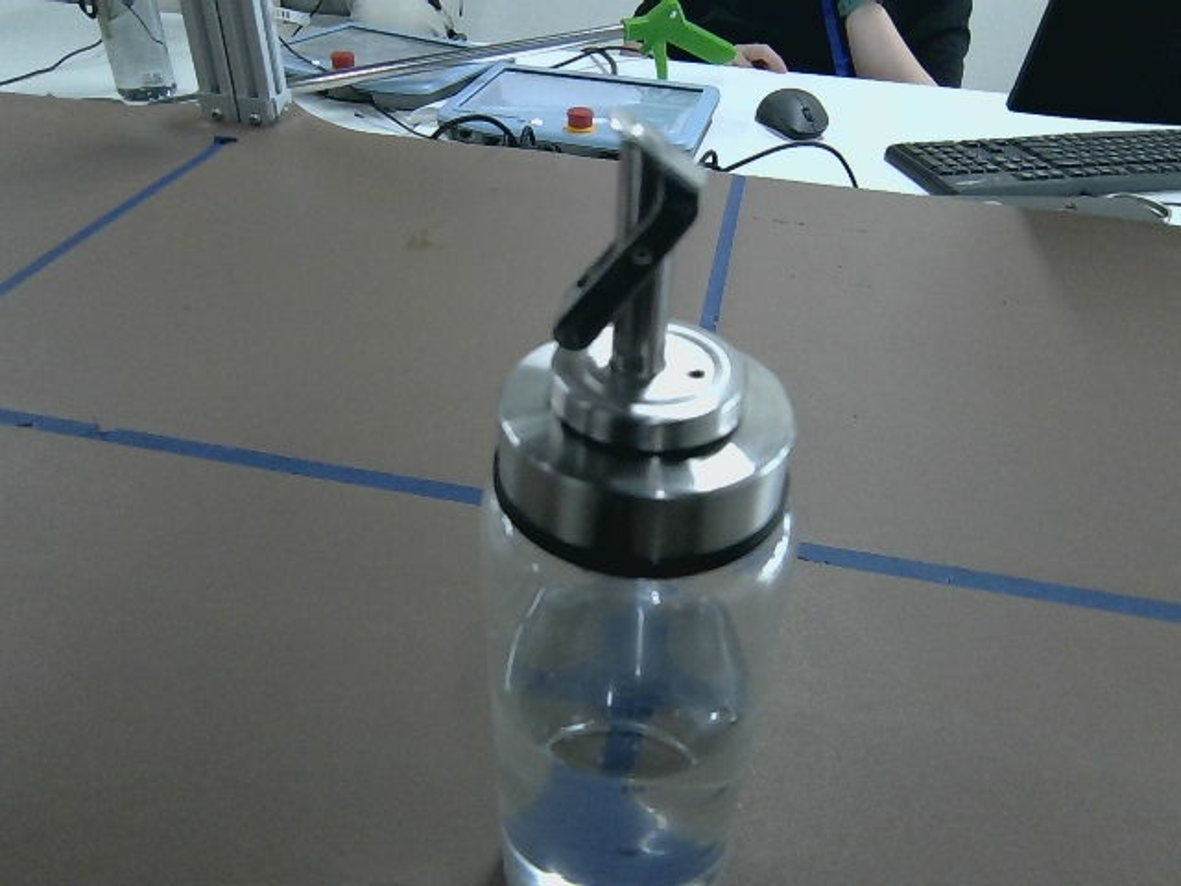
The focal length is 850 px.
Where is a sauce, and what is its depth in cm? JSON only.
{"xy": [619, 785], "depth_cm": 16.8}
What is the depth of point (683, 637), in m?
0.147
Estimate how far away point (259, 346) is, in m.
0.453
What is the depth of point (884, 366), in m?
0.462
